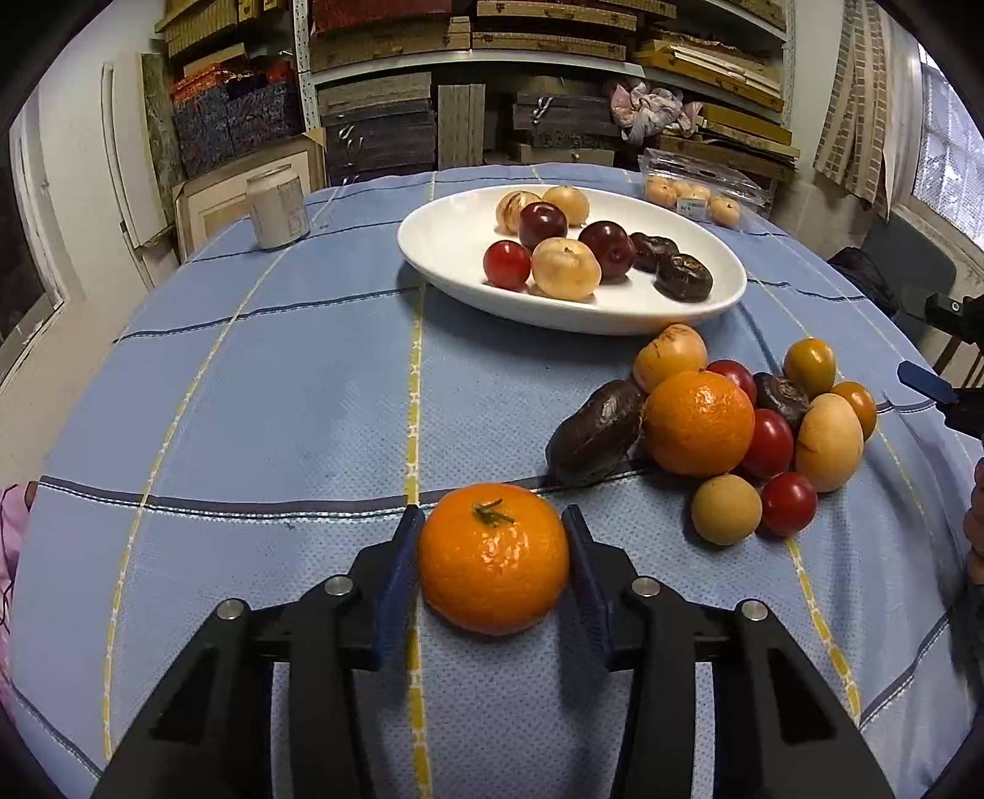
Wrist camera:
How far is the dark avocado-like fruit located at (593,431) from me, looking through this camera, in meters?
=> I'd estimate 0.124 meters.
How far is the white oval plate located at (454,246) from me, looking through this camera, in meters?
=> I'd estimate 0.277 meters.
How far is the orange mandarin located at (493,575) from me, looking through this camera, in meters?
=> I'd estimate 0.092 meters.
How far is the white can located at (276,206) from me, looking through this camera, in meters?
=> I'd estimate 0.306 meters.
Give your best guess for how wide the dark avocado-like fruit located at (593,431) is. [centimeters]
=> About 2.4 centimeters, judging by the image.
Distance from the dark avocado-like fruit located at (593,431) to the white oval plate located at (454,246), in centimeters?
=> Roughly 21.7 centimeters in a straight line.
